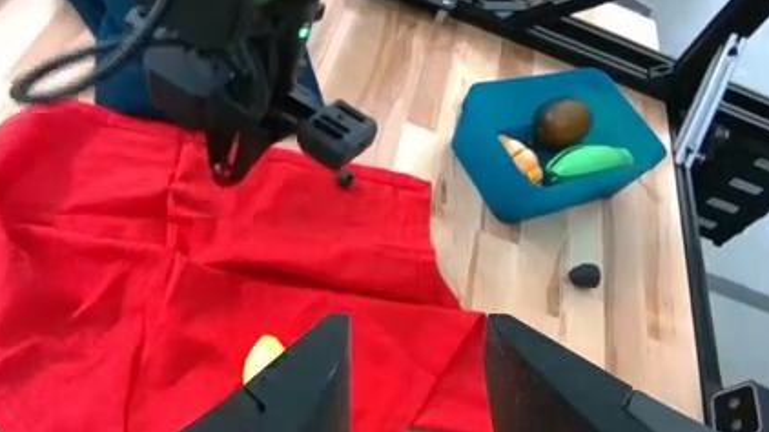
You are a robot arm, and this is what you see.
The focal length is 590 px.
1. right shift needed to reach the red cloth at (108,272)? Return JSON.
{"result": false}
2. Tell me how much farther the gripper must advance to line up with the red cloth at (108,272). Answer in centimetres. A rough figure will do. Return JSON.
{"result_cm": 29}
